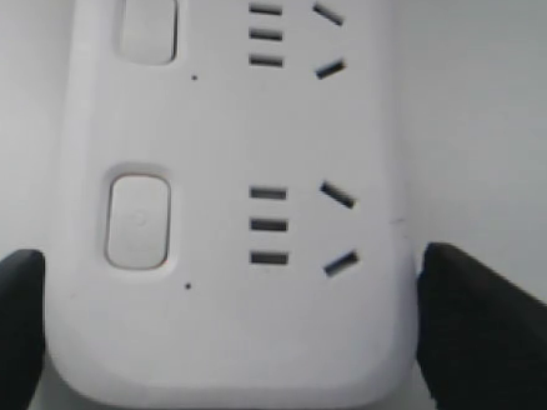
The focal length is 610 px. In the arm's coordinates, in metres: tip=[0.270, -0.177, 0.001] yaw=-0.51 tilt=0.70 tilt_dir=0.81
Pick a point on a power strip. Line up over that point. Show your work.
Power strip: at (229, 305)
Going straight down, the gripper lands at: (234, 316)
Offset right in the picture ≈ -0.003 m
Offset up in the picture ≈ 0.001 m
Picture right, in the arm's axes = (cos(yaw), sin(yaw)) = (cos(-0.51), sin(-0.51)) = (0.873, -0.488)
Picture up, in the arm's axes = (-sin(yaw), cos(yaw)) = (0.488, 0.873)
Move = offset right × picture right + offset up × picture up = -0.003 × (0.873, -0.488) + 0.001 × (0.488, 0.873) = (-0.002, 0.002) m
Goal = tip + move = (0.270, -0.177) + (-0.002, 0.002) = (0.268, -0.175) m
Distance to move = √((-0.002)² + 0.002²) = 0.003 m
Lined up before the move (within 0.02 m)? 0.003 < 0.02, so yes
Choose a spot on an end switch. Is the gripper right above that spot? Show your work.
End switch: at (137, 220)
Going straight down, the gripper lands at: (234, 316)
Offset right in the picture ≈ -0.020 m
Offset up in the picture ≈ 0.017 m
Picture right, in the arm's axes = (cos(yaw), sin(yaw)) = (cos(-0.51), sin(-0.51)) = (0.873, -0.488)
Picture up, in the arm's axes = (-sin(yaw), cos(yaw)) = (0.488, 0.873)
Move = offset right × picture right + offset up × picture up = -0.020 × (0.873, -0.488) + 0.017 × (0.488, 0.873) = (-0.009, 0.025) m
Goal = tip + move = (0.270, -0.177) + (-0.009, 0.025) = (0.261, -0.152) m
Distance to move = √((-0.009)² + 0.025²) = 0.027 m
Lined up (within 0.02 m)? 0.027 ≥ 0.02, so no
